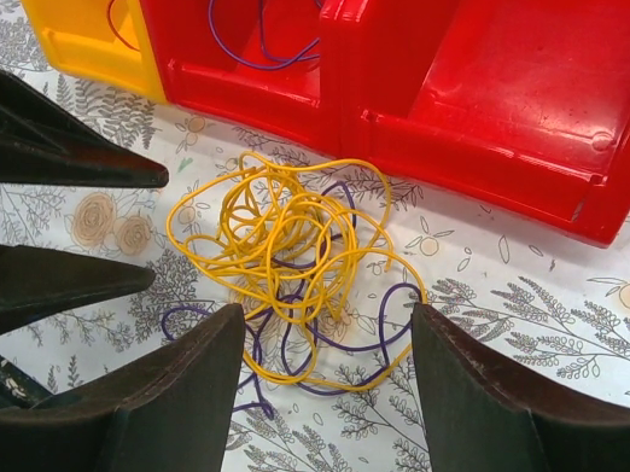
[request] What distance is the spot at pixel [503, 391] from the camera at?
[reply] 3.1 inches.
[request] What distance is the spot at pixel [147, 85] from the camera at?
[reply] 11.2 inches.
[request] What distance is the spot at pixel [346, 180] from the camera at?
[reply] 10.1 inches.
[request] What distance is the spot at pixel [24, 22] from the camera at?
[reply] 16.6 inches.
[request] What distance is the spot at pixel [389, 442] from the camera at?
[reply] 8.5 inches.
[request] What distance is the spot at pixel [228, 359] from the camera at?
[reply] 4.9 inches.
